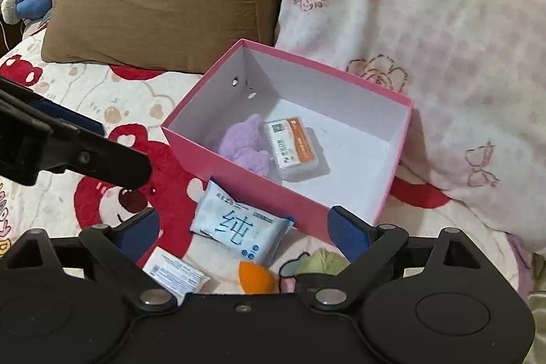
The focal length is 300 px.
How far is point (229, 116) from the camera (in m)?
0.507
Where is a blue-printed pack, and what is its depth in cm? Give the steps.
Pixel: (247, 230)
Opposite edges: (197, 205), (278, 245)
Apparent span = √((278 − 197)² + (245 − 205)²) = 90 px
Actual span ≈ 12.0 cm
Distance from the camera = focal length × actual span / apparent span = 300 × 12.0 / 90 = 40.0 cm
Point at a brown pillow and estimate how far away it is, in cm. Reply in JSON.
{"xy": [177, 20], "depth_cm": 50.0}
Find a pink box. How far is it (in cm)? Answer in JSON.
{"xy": [356, 122], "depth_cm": 45.9}
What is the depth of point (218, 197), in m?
0.383
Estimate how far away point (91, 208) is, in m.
0.416
